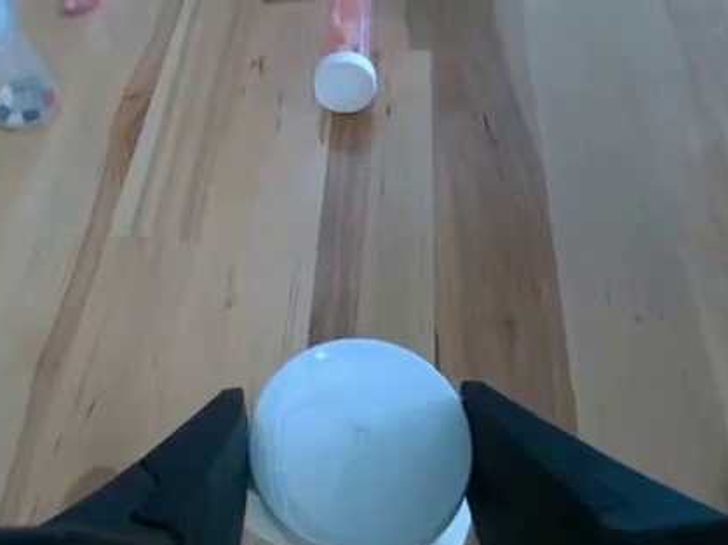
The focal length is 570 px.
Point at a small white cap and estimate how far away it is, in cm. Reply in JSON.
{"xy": [347, 84], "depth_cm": 24.0}
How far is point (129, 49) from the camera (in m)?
0.285
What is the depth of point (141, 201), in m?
0.236
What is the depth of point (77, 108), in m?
0.268
